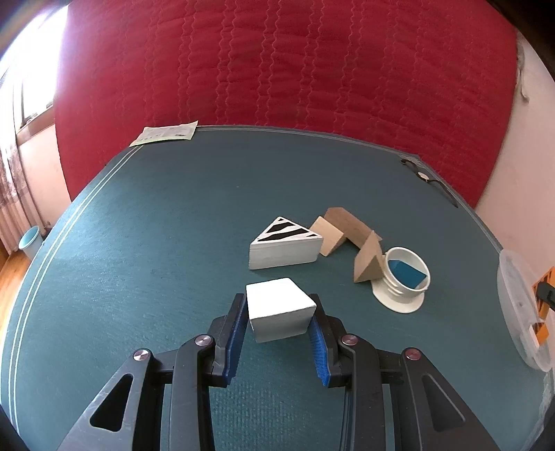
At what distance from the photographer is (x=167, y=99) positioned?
39.1 centimetres

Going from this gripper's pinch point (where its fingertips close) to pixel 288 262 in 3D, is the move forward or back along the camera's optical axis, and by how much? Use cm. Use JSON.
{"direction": "forward", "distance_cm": 4.6}

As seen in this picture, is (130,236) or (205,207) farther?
(205,207)

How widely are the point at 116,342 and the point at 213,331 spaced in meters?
0.096

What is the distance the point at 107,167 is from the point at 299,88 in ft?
1.482

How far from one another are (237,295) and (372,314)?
0.353 ft

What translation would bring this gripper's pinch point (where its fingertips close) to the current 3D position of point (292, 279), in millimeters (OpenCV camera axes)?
(12, -7, 40)

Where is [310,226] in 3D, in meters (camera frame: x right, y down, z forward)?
(0.033, -0.019, 0.221)

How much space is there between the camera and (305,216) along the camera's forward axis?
23.1 centimetres

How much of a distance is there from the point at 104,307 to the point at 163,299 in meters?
0.057

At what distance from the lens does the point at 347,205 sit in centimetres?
25.8

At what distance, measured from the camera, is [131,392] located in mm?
45

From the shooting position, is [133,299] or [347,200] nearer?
[133,299]

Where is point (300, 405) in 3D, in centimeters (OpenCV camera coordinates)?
(1.3, 9.7, 10.3)

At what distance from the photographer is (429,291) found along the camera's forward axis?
17.4cm

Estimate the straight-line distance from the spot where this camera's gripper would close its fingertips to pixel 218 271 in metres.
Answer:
0.063

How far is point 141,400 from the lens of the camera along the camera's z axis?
0.044 metres

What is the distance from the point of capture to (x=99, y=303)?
0.126 m

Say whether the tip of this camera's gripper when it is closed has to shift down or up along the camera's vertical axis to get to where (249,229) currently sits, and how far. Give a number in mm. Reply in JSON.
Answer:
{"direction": "up", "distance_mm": 49}

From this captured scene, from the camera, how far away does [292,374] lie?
0.118m

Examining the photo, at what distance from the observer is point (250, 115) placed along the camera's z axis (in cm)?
45.4

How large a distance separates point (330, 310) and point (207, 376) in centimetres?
11.0

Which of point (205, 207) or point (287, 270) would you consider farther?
point (205, 207)

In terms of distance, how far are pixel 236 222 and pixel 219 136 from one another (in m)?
0.277

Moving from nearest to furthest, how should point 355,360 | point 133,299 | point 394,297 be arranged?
1. point 355,360
2. point 133,299
3. point 394,297

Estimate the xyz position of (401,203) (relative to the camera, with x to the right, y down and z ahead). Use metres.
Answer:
(0.191, -0.064, 0.290)

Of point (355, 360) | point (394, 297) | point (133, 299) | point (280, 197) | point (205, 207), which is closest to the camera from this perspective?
point (355, 360)
